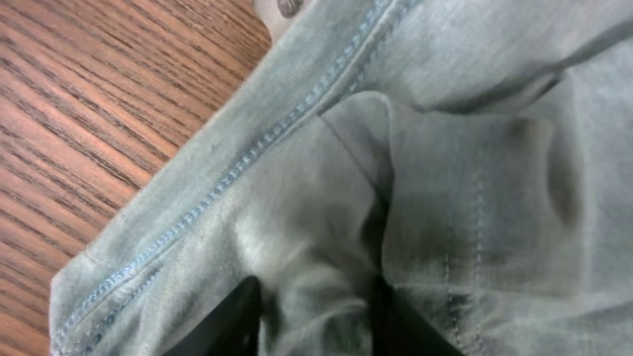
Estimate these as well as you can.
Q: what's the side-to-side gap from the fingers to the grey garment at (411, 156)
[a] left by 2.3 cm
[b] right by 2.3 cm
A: b
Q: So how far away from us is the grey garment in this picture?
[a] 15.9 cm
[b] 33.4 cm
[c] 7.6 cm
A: c
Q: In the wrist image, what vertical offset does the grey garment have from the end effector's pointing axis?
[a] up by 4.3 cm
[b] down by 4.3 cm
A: a
